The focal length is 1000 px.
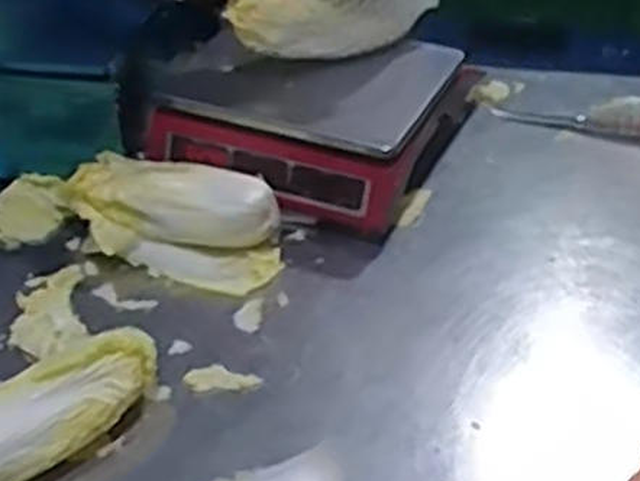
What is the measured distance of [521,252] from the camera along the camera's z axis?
105.0cm

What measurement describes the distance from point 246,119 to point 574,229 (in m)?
0.374

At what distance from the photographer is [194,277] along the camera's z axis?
1.037m

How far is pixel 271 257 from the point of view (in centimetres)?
106.3

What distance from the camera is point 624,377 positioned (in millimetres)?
915

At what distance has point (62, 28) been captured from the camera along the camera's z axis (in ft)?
4.039

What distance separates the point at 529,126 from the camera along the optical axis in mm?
1244

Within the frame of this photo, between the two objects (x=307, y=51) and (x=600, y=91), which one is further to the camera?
(x=600, y=91)

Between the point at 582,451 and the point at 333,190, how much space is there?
0.392m

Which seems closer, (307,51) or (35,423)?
(35,423)

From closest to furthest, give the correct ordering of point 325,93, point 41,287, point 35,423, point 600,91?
1. point 35,423
2. point 41,287
3. point 325,93
4. point 600,91

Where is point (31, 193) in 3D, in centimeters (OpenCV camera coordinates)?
(-32.1, -5.2, 112.8)

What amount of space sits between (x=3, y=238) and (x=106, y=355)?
0.977ft

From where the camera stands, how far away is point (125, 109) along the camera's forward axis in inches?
43.48

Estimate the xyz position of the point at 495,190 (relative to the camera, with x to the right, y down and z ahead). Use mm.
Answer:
(202, -57, 1144)

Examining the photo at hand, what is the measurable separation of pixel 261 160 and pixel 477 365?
33.1 cm

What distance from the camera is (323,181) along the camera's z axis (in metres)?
1.083

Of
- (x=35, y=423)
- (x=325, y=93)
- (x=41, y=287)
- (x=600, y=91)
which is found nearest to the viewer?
(x=35, y=423)

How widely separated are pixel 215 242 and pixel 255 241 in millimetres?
42

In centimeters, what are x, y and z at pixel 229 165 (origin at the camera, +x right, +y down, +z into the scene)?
(-9.7, -8.0, 108.8)

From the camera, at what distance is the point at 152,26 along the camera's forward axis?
123.6 cm

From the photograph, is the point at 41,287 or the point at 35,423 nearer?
the point at 35,423

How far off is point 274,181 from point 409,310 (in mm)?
216
